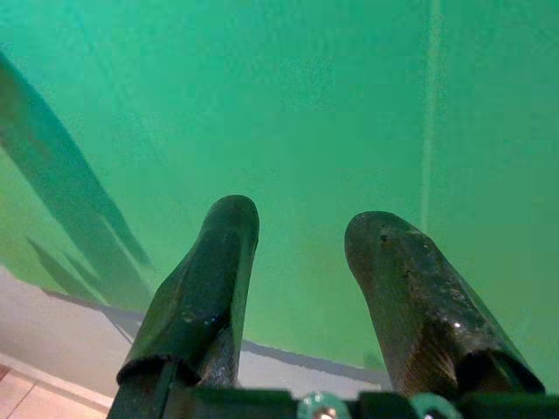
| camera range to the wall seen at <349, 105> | 13.1 cm |
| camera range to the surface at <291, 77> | 13.2 cm |
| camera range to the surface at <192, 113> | 15.8 cm |
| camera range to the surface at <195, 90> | 15.0 cm |
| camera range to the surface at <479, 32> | 10.3 cm |
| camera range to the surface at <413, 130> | 12.9 cm |
